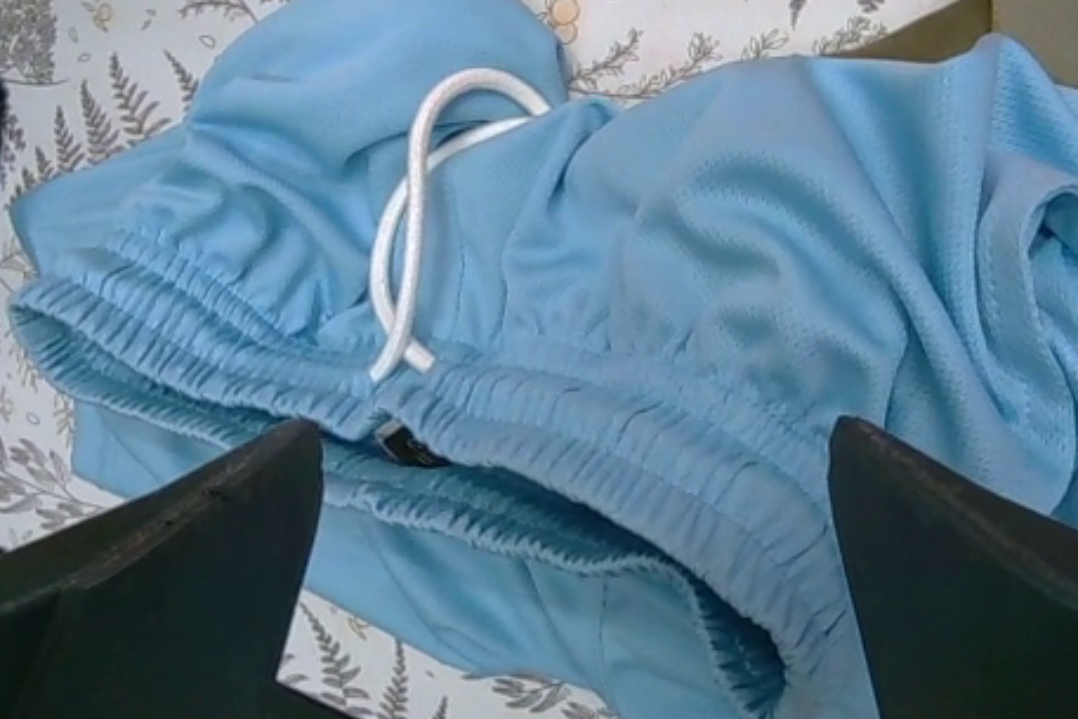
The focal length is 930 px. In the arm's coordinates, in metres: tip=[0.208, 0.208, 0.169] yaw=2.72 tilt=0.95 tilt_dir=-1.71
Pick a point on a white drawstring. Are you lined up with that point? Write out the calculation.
White drawstring: pixel (397, 309)
Going straight down, the gripper lands at: (682, 413)
Error right in the image ≈ -0.109 m
Error up in the image ≈ 0.027 m
Image right, in the arm's axes = (cos(yaw), sin(yaw)) = (cos(2.72), sin(2.72)) = (-0.912, 0.409)
Image up, in the arm's axes = (-sin(yaw), cos(yaw)) = (-0.409, -0.912)
Move = error right × image right + error up × image up = -0.109 × (-0.912, 0.409) + 0.027 × (-0.409, -0.912) = (0.088, -0.069) m
Target = tip + move = (0.208, 0.208) + (0.088, -0.069) = (0.296, 0.139) m
Length of the move = √(0.088² + (-0.069)²) = 0.112 m
Lined up (within 0.02 m)? 0.112 ≥ 0.02, so no
